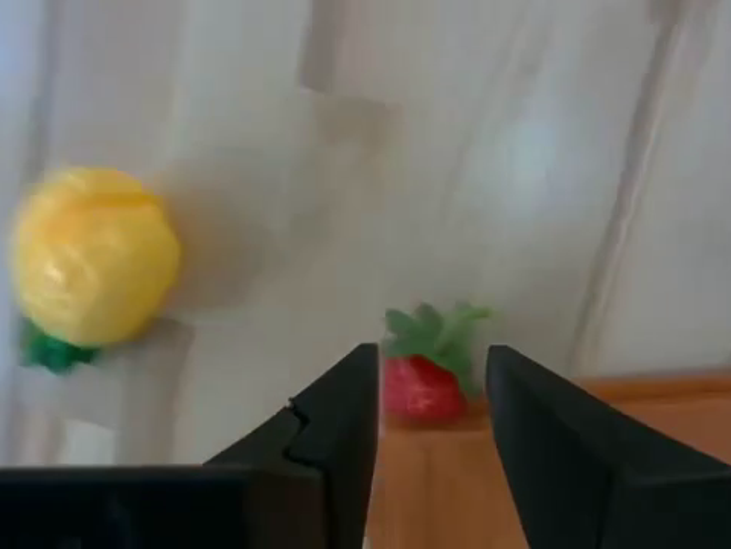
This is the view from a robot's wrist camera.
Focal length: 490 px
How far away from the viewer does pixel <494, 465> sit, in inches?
6.7 inches
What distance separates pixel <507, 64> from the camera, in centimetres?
16.7 centimetres
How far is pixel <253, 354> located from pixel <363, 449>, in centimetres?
12.3 centimetres
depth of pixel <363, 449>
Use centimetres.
8.0 centimetres
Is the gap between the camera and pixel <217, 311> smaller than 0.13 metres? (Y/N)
N
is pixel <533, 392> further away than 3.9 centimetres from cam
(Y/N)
Y
